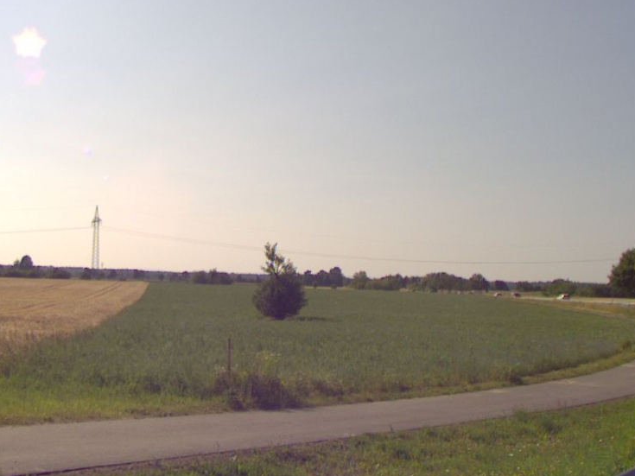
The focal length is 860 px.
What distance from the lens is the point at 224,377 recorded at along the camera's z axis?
56.3ft

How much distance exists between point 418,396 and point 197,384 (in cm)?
605

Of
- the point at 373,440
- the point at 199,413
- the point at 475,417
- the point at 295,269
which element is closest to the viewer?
the point at 373,440

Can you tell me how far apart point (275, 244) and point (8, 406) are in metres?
63.6

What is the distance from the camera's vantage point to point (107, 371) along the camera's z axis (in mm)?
17788

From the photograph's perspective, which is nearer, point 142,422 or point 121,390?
point 142,422

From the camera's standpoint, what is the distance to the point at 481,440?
13705 mm

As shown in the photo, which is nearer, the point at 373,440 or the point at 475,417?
the point at 373,440

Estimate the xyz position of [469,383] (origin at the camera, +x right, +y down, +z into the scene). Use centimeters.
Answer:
(419, 398, 2486)

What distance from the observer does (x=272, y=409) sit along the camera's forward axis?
1606 centimetres

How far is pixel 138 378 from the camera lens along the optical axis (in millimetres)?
16112

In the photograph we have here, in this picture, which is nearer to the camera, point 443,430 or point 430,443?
point 430,443

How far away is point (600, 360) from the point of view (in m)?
38.9

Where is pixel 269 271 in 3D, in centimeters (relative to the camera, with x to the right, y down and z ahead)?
(-430, 289, 7645)

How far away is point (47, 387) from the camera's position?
53.5ft

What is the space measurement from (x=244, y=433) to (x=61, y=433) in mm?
2613

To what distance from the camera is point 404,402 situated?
1899 cm

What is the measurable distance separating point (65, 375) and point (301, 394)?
5095 millimetres

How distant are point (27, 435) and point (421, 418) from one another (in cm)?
758

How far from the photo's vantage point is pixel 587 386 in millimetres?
26528

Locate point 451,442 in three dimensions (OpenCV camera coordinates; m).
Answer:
(1.93, 2.89, 12.88)

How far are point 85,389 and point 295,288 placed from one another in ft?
199

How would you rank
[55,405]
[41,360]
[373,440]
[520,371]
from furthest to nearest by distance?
[520,371]
[41,360]
[55,405]
[373,440]
